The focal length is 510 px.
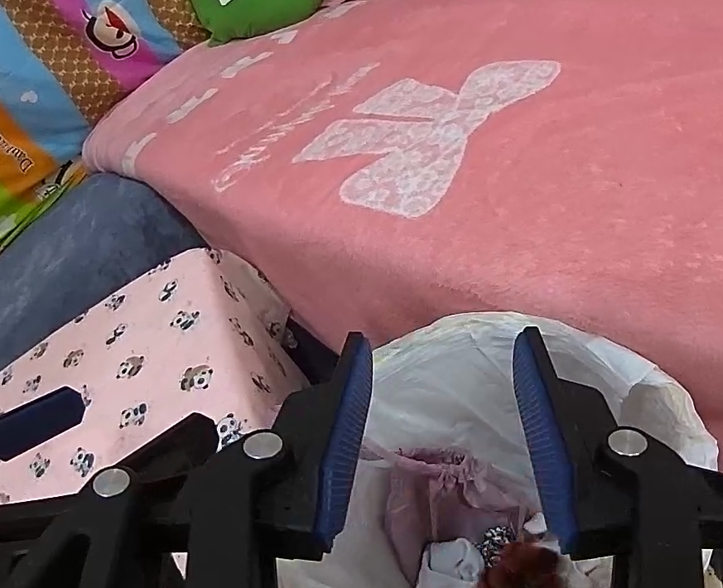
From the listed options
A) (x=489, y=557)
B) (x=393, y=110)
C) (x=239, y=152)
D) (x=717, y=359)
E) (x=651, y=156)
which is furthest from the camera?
(x=239, y=152)

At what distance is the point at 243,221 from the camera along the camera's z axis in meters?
0.54

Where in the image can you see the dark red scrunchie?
(522, 582)

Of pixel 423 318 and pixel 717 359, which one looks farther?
pixel 423 318

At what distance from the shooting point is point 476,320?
330 mm

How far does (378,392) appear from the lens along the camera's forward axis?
34.7 cm

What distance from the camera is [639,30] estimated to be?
463 millimetres

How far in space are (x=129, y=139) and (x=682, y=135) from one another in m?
0.91

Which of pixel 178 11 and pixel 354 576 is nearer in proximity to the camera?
pixel 354 576

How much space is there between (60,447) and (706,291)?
54.9cm

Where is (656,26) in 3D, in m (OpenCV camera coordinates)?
(0.329, -0.299, 0.455)

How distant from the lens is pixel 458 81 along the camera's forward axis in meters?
0.53

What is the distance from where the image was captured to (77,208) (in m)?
0.92

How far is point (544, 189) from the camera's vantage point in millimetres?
358

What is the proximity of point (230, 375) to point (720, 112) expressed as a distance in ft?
1.51

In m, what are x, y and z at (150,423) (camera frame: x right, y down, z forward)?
(-0.184, 0.114, 0.409)

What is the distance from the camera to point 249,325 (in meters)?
0.54

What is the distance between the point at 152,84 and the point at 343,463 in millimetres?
1194

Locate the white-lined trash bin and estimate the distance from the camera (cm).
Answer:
[679,412], 22.9 cm
